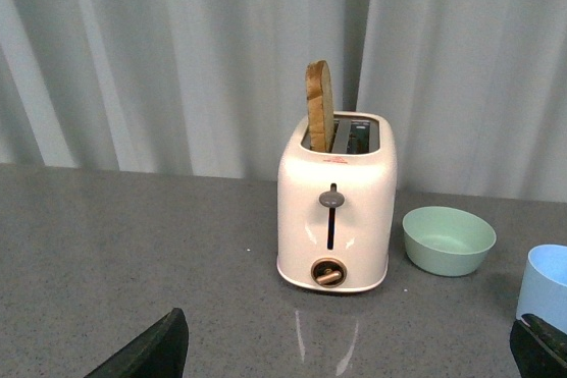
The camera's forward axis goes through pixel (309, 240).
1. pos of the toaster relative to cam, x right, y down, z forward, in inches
(1.0, -1.7, 15.4)
